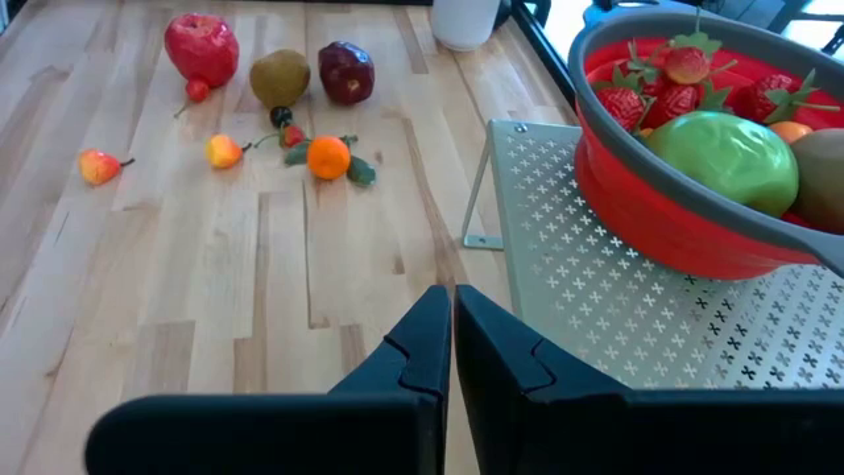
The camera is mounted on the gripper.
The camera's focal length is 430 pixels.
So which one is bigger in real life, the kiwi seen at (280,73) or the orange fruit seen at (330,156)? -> The kiwi.
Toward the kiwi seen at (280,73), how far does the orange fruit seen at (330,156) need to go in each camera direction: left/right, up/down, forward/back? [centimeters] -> 6.7 centimetres left; 10.3 centimetres up; 5.1 centimetres forward.
